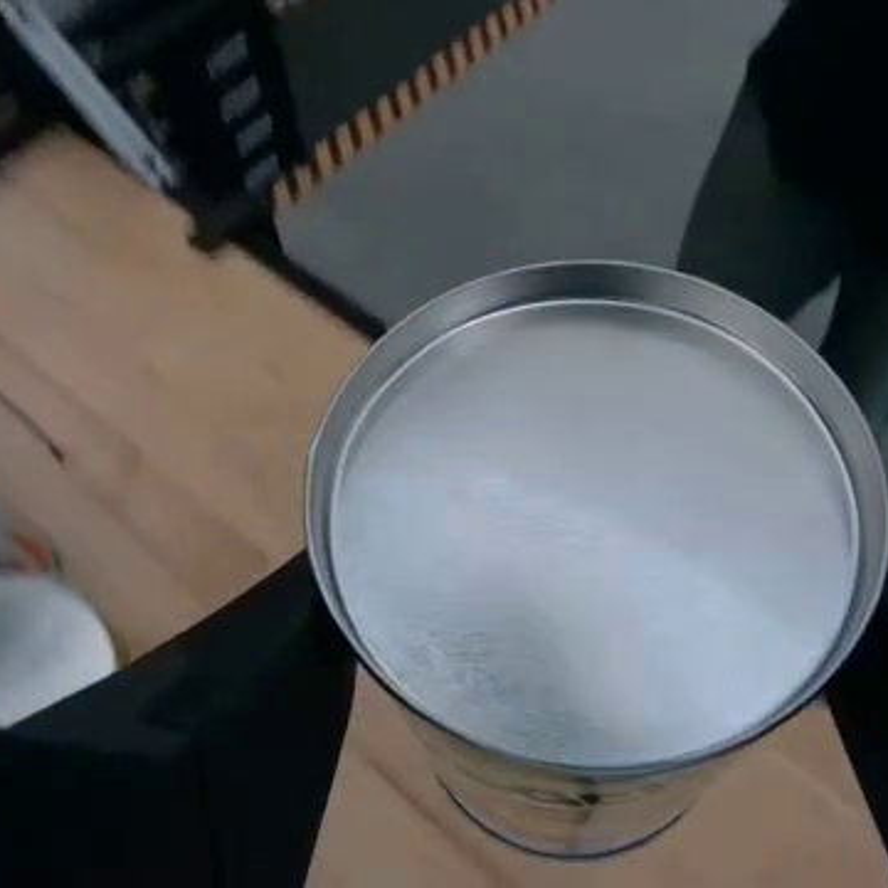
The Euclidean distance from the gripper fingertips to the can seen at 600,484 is 2 centimetres.
